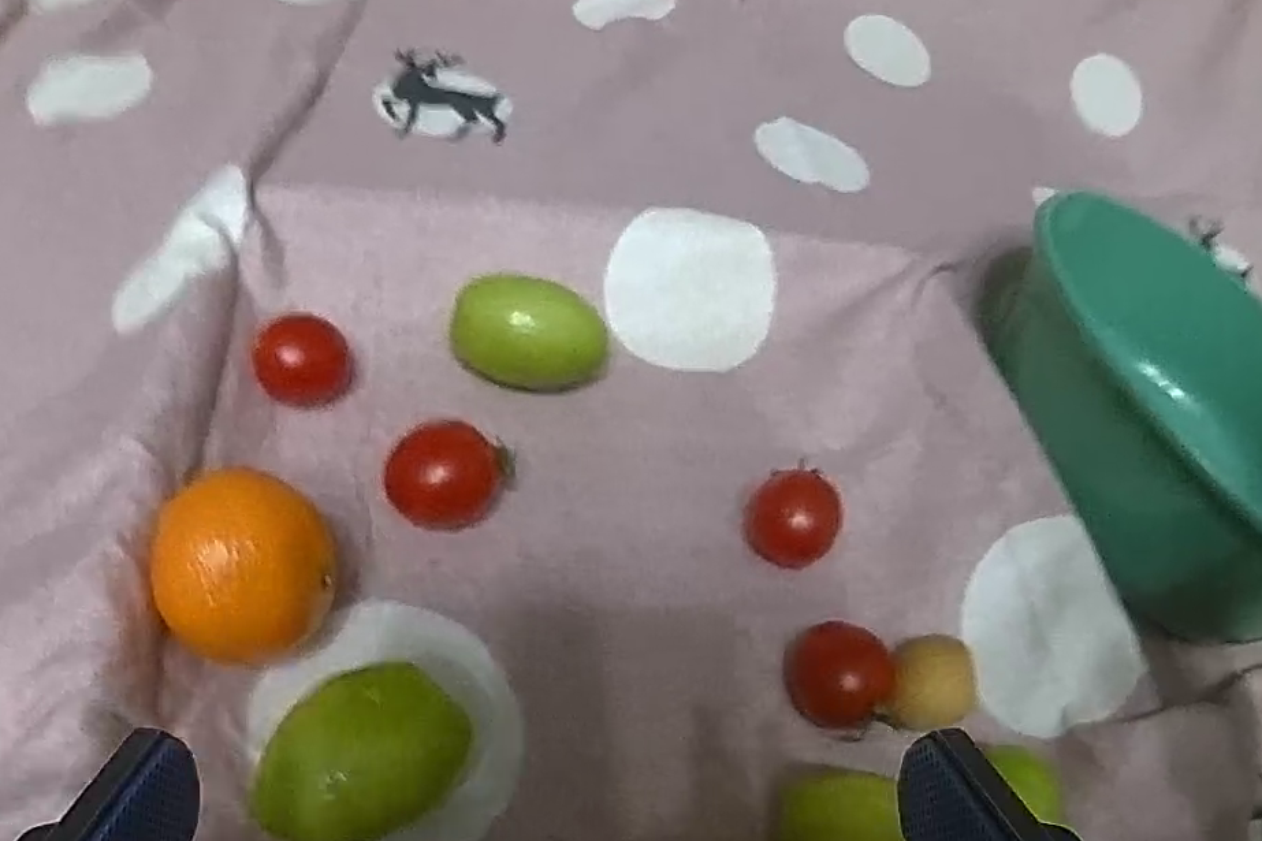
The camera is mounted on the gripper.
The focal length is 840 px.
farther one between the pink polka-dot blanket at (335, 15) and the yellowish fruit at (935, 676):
pink polka-dot blanket
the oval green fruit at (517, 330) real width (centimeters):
5.0
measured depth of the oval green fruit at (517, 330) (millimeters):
255
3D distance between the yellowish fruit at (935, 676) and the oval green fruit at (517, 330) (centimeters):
15.7
